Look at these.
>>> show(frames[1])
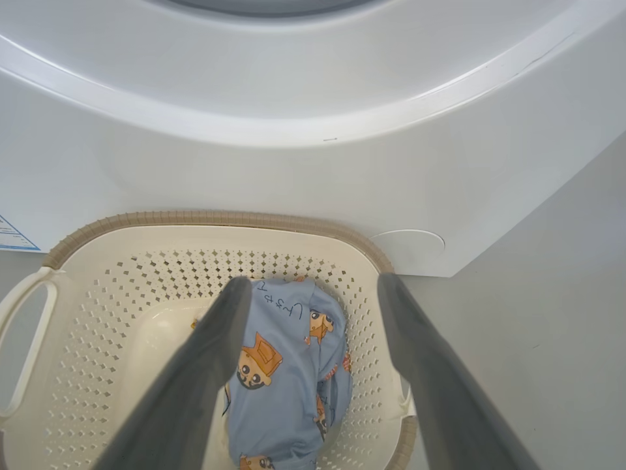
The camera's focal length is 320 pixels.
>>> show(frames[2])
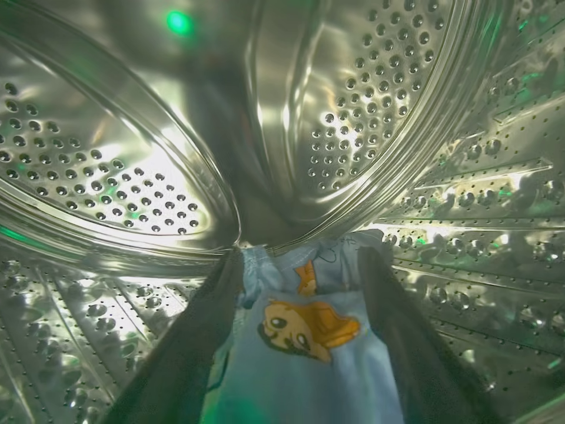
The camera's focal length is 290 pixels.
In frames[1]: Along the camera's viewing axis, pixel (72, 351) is 262 millimetres out.
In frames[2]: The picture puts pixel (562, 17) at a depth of 183 millimetres.
